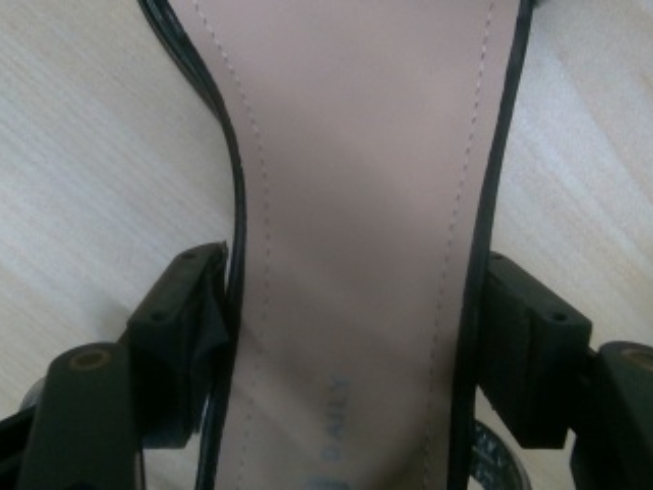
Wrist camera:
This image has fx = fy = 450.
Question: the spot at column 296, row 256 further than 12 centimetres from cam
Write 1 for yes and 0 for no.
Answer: 0

